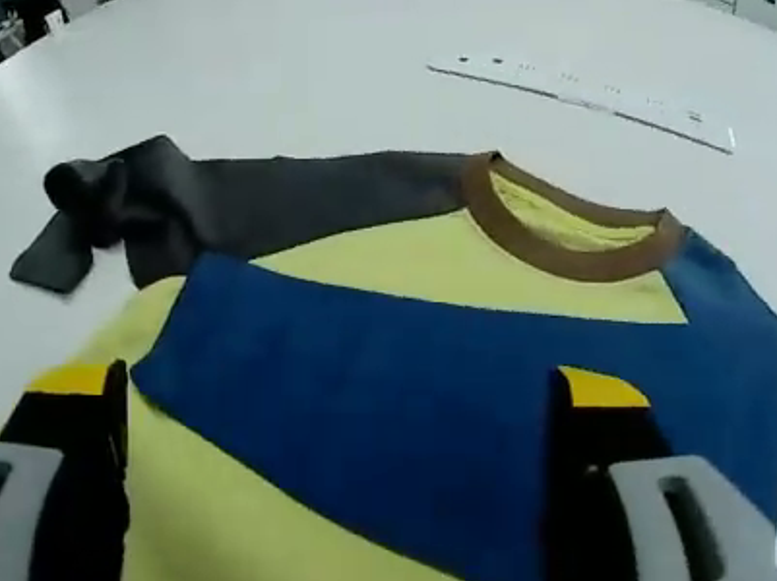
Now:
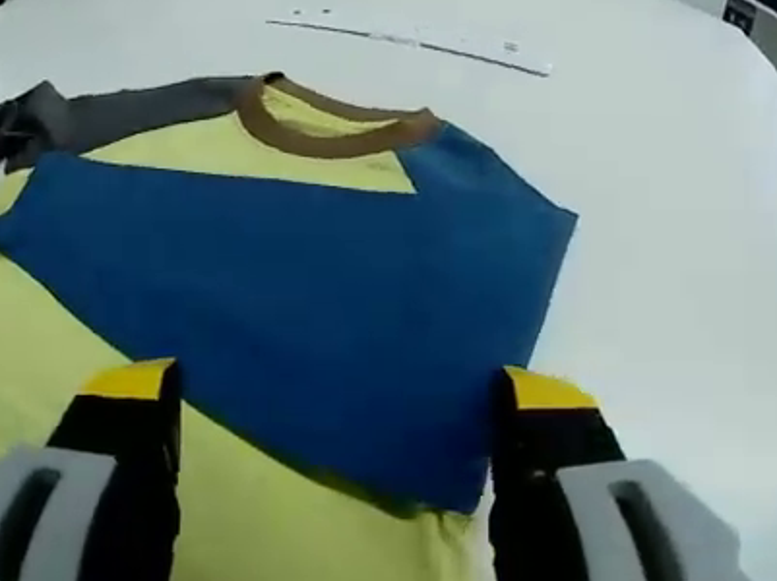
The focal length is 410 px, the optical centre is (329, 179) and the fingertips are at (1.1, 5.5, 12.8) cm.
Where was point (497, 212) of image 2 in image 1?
[752, 339]
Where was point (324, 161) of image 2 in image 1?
[591, 285]
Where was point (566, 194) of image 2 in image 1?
out of view
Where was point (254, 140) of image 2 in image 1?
[506, 254]
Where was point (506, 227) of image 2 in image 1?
[761, 357]
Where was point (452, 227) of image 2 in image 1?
[723, 360]
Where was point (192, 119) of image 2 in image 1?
[410, 217]
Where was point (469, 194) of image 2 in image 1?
[728, 319]
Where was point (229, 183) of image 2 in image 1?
[499, 320]
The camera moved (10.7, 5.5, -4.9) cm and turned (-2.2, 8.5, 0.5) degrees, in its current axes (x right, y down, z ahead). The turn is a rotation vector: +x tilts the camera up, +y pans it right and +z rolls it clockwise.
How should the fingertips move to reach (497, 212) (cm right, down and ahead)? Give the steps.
Match in image 1: (752, 339)
Lens distortion: too large to triangulate
Depth ≈ 19.2 cm
Right of the camera ≈ 8.4 cm
Down from the camera ≈ 1.6 cm
Offset = (right, down, depth) − fingertips = (8.4, 1.6, 19.2) − (1.1, 5.5, 12.8) = (7.3, -3.9, 6.4) cm
Would the fingertips close on that exact spot? no
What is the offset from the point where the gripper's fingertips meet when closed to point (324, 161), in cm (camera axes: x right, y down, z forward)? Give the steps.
Match in image 1: (591, 285)
Lens distortion: too large to triangulate
Depth ≈ 23.2 cm
Right of the camera = (x − centre x) × depth ÷ focal length = (324 − 329) × 23.2 ÷ 410 = -0.3 cm
Down from the camera = (y − centre y) × depth ÷ focal length = (161 − 179) × 23.2 ÷ 410 = -1.0 cm
Offset = (right, down, depth) − fingertips = (-0.3, -1.0, 23.2) − (1.1, 5.5, 12.8) = (-1.4, -6.5, 10.4) cm
Would the fingertips close on that exact spot? no
